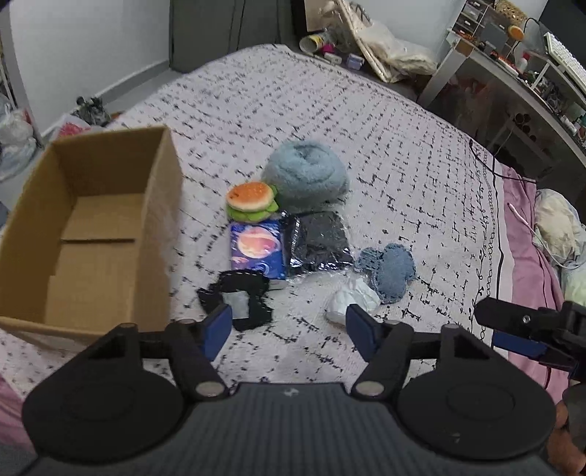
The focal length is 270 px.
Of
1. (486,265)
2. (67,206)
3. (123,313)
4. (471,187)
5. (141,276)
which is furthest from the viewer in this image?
(471,187)

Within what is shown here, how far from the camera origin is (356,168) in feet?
1.21

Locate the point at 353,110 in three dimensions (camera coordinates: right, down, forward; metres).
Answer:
(0.122, -0.258, 0.470)

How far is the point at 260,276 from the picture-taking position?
0.750ft

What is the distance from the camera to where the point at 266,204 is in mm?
269

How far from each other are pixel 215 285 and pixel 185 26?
1584 mm

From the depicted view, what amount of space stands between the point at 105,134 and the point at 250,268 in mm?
207

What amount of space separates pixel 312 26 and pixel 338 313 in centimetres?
87.2

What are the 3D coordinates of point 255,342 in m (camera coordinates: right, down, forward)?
(-0.030, 0.087, 0.228)

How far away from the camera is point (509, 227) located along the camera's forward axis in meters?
0.41

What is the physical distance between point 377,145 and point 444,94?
57.9cm

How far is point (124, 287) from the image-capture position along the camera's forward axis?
0.23 metres

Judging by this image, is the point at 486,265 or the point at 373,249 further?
the point at 486,265

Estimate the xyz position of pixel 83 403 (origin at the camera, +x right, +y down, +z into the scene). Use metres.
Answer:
(-0.049, 0.038, 0.043)

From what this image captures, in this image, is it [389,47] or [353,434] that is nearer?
[353,434]

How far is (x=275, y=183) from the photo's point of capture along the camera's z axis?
28.2 cm

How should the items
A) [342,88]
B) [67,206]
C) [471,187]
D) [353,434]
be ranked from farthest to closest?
[342,88] > [471,187] > [67,206] > [353,434]

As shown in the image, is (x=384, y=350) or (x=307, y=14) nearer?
(x=384, y=350)

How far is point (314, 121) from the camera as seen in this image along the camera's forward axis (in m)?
0.42

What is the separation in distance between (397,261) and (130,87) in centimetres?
158.2

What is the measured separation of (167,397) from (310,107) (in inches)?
19.34

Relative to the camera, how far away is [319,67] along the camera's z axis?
0.56 meters

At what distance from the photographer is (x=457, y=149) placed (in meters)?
0.47
